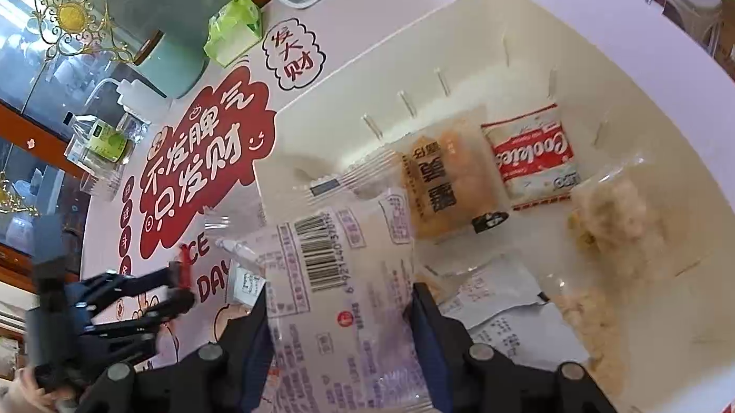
1. Select the object that is smaller in real life: the barcode or the teal canister.
The barcode.
2. Picture-wise, does getting the teal canister to the barcode require moving it down or up?
Down.
3. Is the barcode supposed to come closer to the camera or go farther from the camera to get to the teal canister?
Farther.
4. Moving the teal canister toward the barcode: is that a move to the left or to the right in this view?
Right.
